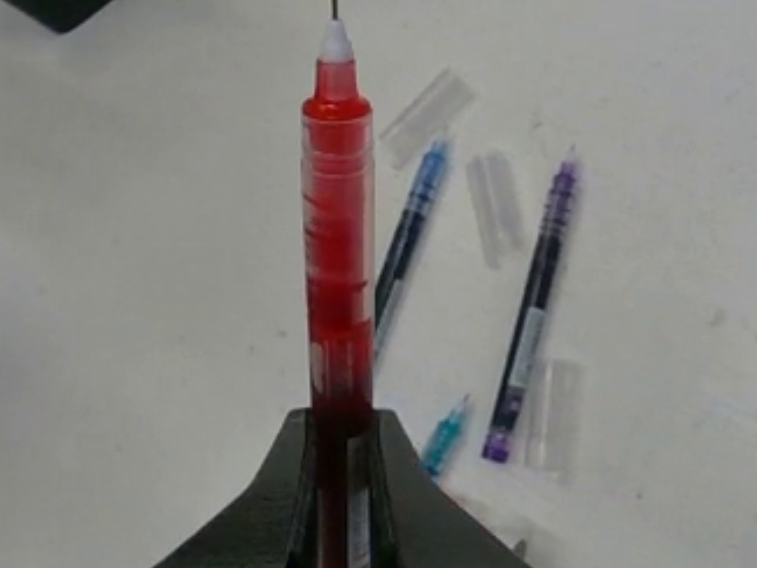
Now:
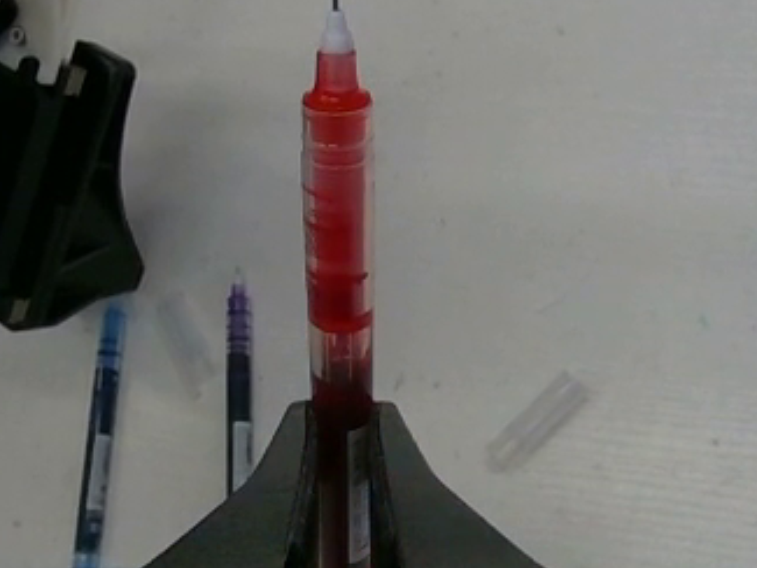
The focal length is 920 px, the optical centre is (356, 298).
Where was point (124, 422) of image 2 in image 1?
[416, 272]
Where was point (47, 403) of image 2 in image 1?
hidden
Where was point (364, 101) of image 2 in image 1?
moved
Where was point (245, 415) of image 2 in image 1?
[541, 302]
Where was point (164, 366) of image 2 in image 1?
[468, 225]
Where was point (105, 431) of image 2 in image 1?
[398, 277]
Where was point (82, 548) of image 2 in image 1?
hidden
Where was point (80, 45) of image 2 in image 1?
moved
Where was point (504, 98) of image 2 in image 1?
out of view
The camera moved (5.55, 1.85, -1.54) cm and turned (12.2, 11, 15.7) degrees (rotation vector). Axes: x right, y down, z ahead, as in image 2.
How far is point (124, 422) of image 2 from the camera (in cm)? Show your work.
In image 1: (416, 272)
Lens distortion: small
Without the rotation = (416, 272) rotated by (-12.2, -11, -15.7) degrees = (258, 477)
Disparity in x = 258 - 124 = 134 px
Pixels from centre = 258 - 356 = -98 px
Depth = (focal length * move right - pixels from centre * move ahead) / disparity = (920 * 5.55 - (-98) * (-1.54)) / 134 = (5106 - 150.92) / 134 = 4955.08 / 134 = 37.0 cm
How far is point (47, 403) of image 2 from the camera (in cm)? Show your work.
In image 1: hidden, so can't triangulate
Estimated depth: about 39.0 cm
